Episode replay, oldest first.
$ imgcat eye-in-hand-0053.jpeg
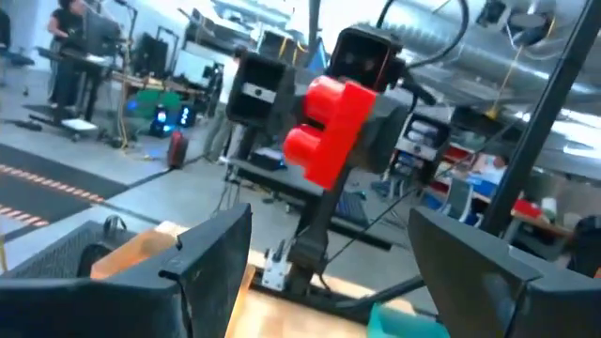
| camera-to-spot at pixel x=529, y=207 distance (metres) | 3.45 |
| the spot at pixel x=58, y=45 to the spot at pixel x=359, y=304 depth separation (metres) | 2.79 |
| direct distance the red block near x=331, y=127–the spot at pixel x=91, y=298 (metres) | 0.15 |
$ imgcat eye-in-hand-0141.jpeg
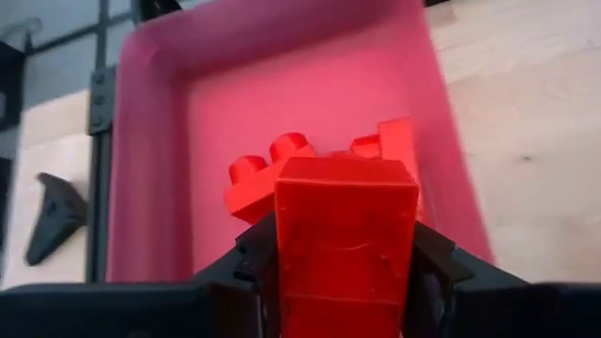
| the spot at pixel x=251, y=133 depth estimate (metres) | 0.24 |
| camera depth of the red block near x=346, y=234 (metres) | 0.07 |
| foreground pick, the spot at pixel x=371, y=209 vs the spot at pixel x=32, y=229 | spot at pixel x=371, y=209 |
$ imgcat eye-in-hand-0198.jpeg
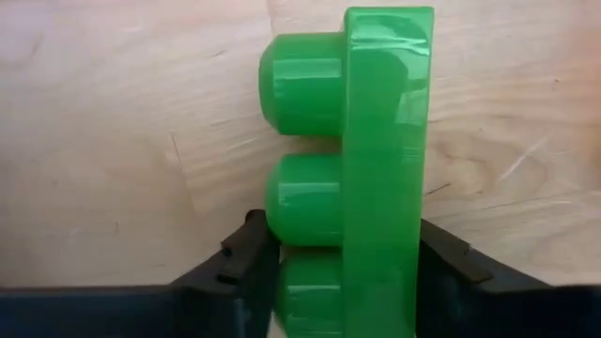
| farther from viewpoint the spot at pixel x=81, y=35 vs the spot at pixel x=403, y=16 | spot at pixel x=81, y=35 |
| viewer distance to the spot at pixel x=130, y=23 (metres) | 0.09 |
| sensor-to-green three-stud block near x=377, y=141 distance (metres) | 0.07 |
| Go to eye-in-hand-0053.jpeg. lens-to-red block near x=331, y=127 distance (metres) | 0.18 |
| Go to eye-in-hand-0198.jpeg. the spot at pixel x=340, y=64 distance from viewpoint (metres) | 0.07 |
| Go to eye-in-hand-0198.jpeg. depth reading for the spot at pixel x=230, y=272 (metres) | 0.06 |
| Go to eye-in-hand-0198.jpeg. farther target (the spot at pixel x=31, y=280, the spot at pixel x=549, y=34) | spot at pixel x=31, y=280 |
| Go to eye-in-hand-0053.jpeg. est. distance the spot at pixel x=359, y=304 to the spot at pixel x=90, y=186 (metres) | 2.86 |
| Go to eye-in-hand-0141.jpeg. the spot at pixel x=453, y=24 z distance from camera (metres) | 0.22 |
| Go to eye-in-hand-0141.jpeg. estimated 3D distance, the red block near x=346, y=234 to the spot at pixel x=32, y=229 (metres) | 0.32 |
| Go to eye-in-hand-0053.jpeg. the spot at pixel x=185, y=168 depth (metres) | 4.11 |
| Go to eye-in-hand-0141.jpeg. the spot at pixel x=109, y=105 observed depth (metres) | 0.25 |
